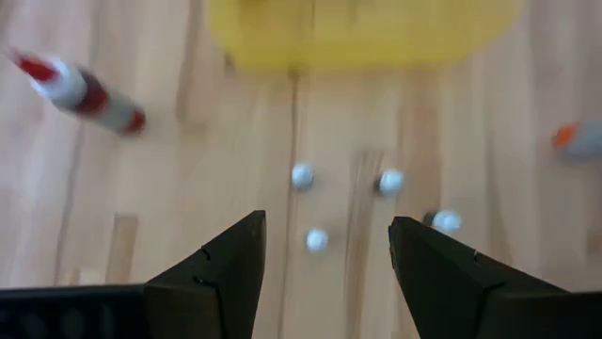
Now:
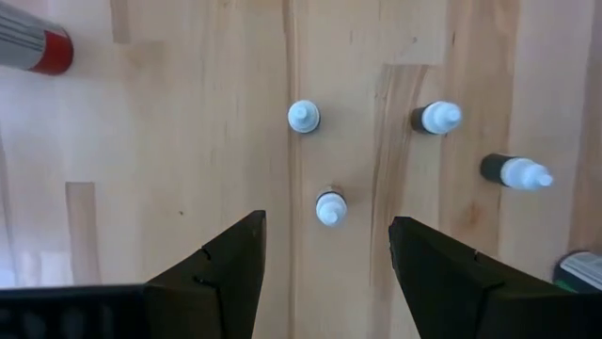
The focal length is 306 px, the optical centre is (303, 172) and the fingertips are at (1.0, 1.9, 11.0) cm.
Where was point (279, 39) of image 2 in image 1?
[288, 124]
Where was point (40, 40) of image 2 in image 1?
[126, 110]
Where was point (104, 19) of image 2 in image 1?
[171, 100]
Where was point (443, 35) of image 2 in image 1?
[395, 132]
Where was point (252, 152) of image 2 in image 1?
[262, 201]
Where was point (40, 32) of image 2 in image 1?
[126, 106]
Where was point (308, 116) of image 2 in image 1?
[306, 176]
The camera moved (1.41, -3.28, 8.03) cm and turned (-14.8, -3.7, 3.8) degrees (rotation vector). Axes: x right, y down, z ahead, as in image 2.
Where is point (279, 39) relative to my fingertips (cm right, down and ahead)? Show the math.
Same point in image 1: (288, 124)
Lens distortion: small
Without the rotation = (288, 124) rotated by (14.8, 3.7, -3.8) degrees = (301, 38)
Disparity in x = 301 − 279 = 22 px
Pixels from centre = 301 − 303 = -2 px
Depth = (focal length × move right − pixels from centre × move ahead) ÷ disparity = (306 × 1.41 − (-2) × 8.03) ÷ 22 = (431.46 − (-16.06)) ÷ 22 = 447.52 ÷ 22 = 20.3 cm
Right of the camera = (x − centre x) × depth ÷ focal length = (279 − 303) × 20.3 ÷ 306 = -1.6 cm
Down from the camera = (y − centre y) × depth ÷ focal length = (39 − 172) × 20.3 ÷ 306 = -8.8 cm
From the fingertips = (right, down, depth) − fingertips = (-1.6, -8.8, 20.3) − (1.0, 1.9, 11.0) = (-2.6, -10.7, 9.3) cm
Between the fingers? no
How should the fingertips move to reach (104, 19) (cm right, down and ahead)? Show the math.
Same point in image 1: (171, 100)
Lens distortion: small
Without the rotation = (171, 100) rotated by (14.8, 3.7, -3.8) degrees = (175, 22)
Disparity in x = 175 − 104 = 71 px
Pixels from centre = 175 − 303 = -128 px
Depth = (focal length × move right − pixels from centre × move ahead) ÷ disparity = (306 × 1.41 − (-128) × 8.03) ÷ 71 = (431.46 − (-1027.84)) ÷ 71 = 1459.3 ÷ 71 = 20.6 cm
Right of the camera ≈ -13.6 cm
Down from the camera ≈ -10.5 cm
From the fingertips = (right, down, depth) − fingertips = (-13.6, -10.5, 20.6) − (1.0, 1.9, 11.0) = (-14.6, -12.4, 9.6) cm
Between the fingers? no
